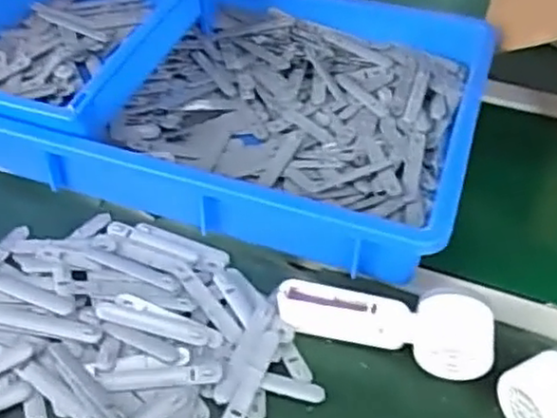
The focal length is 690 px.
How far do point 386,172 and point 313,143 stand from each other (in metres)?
0.10

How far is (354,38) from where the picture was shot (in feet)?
2.76

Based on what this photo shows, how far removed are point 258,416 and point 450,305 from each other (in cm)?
17.4

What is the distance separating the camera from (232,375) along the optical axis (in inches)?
21.75

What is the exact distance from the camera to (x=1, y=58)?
72.7 cm

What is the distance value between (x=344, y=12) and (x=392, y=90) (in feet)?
0.43

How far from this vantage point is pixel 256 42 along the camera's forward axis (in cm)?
82.8

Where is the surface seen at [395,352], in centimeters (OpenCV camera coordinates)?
(9.6, 11.8, 58.0)

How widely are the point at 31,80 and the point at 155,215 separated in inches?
7.96

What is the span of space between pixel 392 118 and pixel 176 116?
23.2cm

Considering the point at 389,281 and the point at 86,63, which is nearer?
the point at 389,281

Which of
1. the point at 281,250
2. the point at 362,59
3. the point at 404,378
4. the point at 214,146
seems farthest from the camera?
the point at 362,59

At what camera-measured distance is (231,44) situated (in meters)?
0.83

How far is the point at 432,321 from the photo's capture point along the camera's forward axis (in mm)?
569

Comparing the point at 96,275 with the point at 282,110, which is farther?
the point at 282,110

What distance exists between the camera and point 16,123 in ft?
2.11

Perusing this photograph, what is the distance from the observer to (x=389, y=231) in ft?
1.80

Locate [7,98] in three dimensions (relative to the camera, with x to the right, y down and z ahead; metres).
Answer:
(-0.255, -0.104, 0.631)

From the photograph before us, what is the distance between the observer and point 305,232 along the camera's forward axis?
593 mm

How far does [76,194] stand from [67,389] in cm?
21.7

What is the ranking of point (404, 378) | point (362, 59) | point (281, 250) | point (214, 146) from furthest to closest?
point (362, 59) > point (214, 146) > point (281, 250) > point (404, 378)

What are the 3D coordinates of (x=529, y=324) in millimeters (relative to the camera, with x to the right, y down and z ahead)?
(217, 100, 617)
